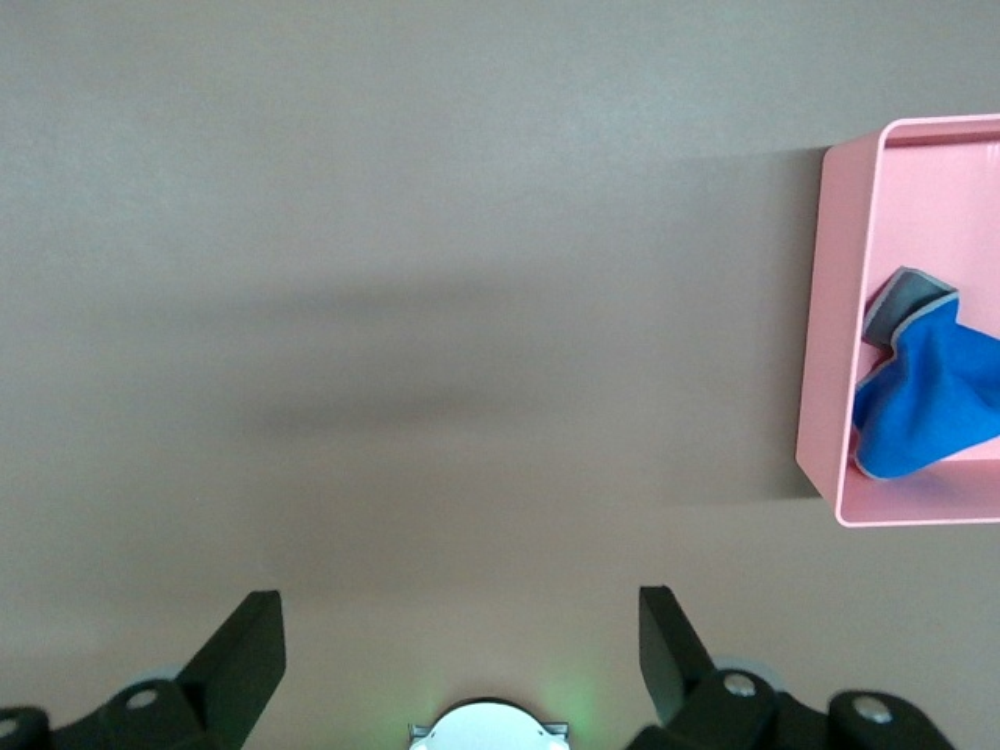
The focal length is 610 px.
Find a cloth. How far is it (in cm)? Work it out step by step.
Position in the image: (930, 399)
Edge pixels: (925, 274), (925, 466)
Span in pixels = 466 - 274 = 192 px
Physical span ≈ 16.9 cm
Depth = focal length * physical span / span in pixels = 610 * 16.9 / 192 = 53.7 cm
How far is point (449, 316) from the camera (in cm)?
56.6
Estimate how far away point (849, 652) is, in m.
0.663
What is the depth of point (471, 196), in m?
0.533
